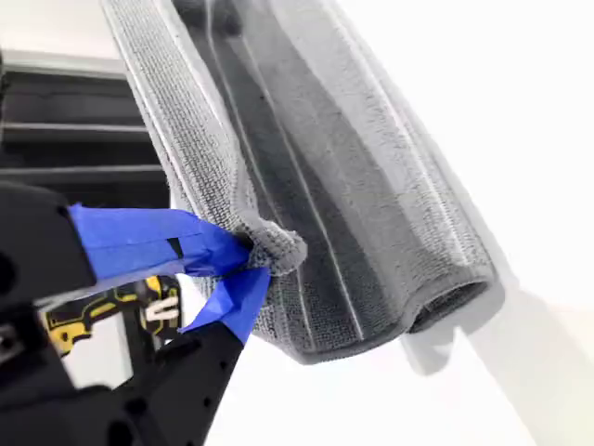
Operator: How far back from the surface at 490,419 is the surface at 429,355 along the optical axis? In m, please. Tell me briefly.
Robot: That's about 0.026 m.
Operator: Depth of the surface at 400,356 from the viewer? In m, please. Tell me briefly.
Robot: I'd say 0.214 m.
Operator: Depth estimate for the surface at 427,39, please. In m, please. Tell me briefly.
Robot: It's about 0.177 m away.
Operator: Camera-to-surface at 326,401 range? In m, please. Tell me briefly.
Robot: Looks like 0.285 m.
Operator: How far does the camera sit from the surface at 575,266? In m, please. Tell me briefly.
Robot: I'd estimate 0.130 m.
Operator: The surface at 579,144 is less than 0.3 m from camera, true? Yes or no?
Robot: yes
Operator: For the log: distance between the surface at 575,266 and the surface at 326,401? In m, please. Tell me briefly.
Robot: Straight line: 0.200 m.
